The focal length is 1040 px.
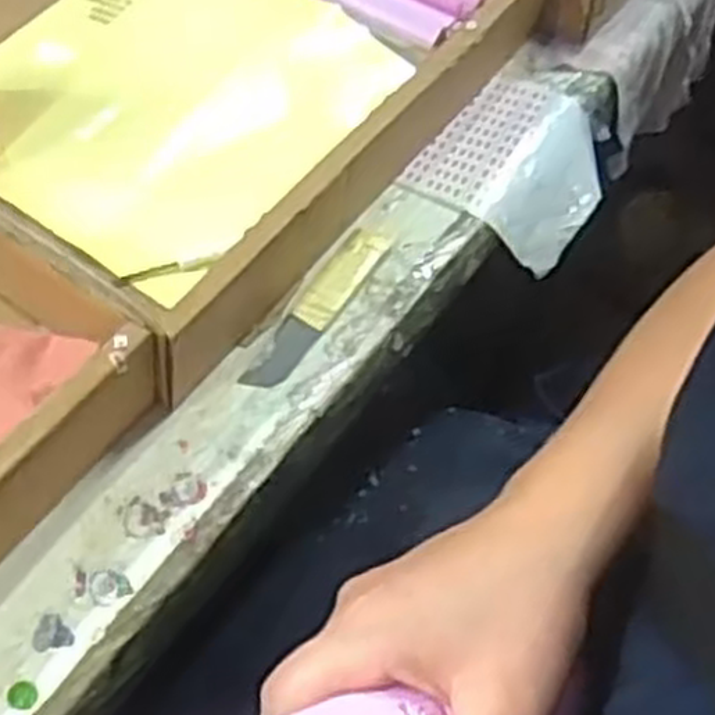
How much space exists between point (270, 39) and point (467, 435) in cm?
24.6

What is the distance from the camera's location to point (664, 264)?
1077mm

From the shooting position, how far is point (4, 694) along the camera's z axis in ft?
1.273

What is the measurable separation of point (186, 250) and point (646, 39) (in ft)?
1.052

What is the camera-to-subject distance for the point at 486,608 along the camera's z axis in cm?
34.3

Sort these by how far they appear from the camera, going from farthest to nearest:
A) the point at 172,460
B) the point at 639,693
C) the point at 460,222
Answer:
the point at 460,222 → the point at 172,460 → the point at 639,693

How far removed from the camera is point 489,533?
365mm

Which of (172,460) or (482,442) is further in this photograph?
(482,442)

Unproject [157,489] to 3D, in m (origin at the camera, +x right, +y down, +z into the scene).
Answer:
(-0.085, 0.055, 0.441)

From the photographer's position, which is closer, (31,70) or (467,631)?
(467,631)

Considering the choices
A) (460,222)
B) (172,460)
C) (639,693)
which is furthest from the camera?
(460,222)

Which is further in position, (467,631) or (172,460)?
(172,460)

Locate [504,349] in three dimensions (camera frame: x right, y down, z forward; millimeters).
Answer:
(140, -12, 1072)

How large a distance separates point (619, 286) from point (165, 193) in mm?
647

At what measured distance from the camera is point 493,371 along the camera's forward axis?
108.0 cm

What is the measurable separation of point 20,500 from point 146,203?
0.640 ft

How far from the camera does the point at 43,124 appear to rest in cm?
53.9

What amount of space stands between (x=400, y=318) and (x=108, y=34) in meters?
0.247

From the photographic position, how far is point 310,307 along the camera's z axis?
0.499 meters

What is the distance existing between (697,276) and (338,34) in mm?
254

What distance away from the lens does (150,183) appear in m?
0.531

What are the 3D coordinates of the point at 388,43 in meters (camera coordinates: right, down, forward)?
(0.017, -0.182, 0.596)

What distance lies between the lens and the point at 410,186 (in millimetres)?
557
